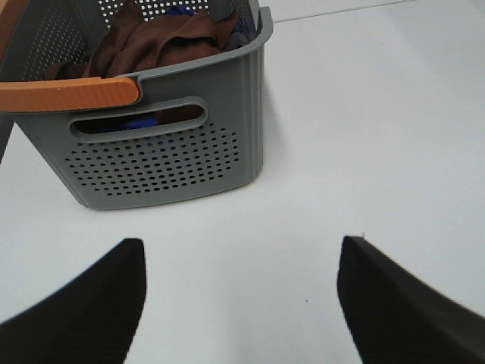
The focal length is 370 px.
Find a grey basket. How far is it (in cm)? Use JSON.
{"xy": [167, 158], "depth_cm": 37.9}
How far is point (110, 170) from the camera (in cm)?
38.1
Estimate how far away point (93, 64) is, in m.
0.397
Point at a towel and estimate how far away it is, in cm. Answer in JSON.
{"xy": [147, 42], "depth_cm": 41.1}
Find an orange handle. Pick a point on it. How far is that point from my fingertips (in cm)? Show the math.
Where the fingertips would meet: pixel (240, 263), depth ≈ 12.1 cm
Orange handle: pixel (68, 92), depth ≈ 29.0 cm
Ahead = object depth - fingertip depth = 29.0 - 12.1 = 16.9 cm
Right of the fingertips ≈ -13.3 cm
Down from the fingertips ≈ -8.7 cm
Total distance = √(ahead² + right² + down²) = √(16.9² + (-13.3)² + (-8.7)²) = 23.2 cm
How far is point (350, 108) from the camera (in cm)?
53.5
